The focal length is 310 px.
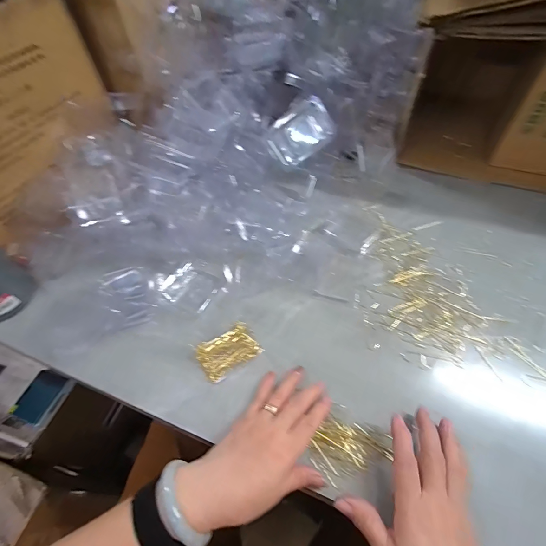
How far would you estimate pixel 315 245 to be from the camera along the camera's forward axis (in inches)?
18.86

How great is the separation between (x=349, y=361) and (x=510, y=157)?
50.4cm

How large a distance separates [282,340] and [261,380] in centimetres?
5.8

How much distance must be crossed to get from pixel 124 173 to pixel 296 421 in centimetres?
40.8

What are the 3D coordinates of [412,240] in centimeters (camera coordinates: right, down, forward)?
(21.7, -5.1, 48.6)

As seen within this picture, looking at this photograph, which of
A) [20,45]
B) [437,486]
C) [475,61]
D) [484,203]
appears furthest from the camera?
[475,61]

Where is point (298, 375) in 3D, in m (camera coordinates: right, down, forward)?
(0.030, 0.120, 0.364)

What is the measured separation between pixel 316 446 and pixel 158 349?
0.221 meters

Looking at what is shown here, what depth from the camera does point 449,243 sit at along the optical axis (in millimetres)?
486

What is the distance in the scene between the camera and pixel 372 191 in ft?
1.842

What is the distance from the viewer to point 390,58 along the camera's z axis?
59.9 cm

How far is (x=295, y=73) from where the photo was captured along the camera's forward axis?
0.557 meters

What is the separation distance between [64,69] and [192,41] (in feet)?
0.625

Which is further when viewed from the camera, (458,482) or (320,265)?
(320,265)

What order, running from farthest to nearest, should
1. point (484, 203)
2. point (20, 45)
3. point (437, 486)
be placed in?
point (484, 203), point (20, 45), point (437, 486)

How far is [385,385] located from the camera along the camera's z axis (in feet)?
1.187

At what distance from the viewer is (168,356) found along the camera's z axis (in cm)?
39.3

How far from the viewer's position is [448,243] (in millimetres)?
485

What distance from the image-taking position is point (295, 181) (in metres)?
0.531

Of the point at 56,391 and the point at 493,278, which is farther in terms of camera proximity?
the point at 56,391

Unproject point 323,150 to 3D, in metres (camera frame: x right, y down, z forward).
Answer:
(0.090, -0.219, 0.554)

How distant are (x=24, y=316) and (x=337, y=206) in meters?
0.502

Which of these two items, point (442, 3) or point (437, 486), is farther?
point (442, 3)
